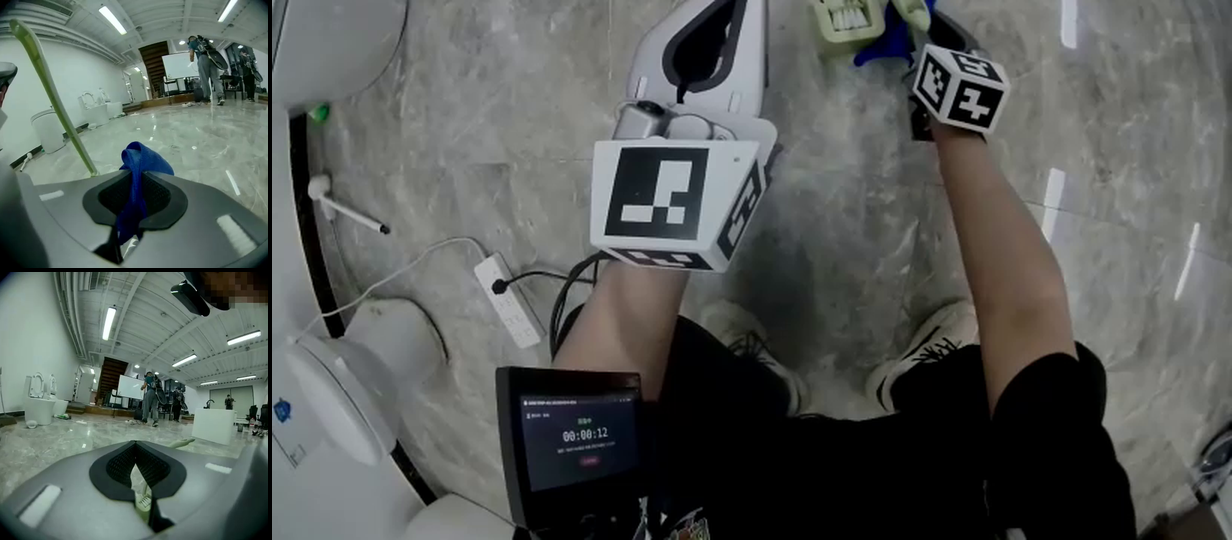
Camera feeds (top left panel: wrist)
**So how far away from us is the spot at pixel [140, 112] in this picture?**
Around 1949 millimetres.

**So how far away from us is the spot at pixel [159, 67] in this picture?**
Around 3210 millimetres.

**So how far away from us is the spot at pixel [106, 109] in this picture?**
Around 1484 millimetres.

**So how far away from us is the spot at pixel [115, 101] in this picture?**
Around 3090 millimetres.

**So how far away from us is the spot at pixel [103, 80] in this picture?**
Around 2435 millimetres.

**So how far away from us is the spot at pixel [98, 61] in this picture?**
Around 2118 millimetres.

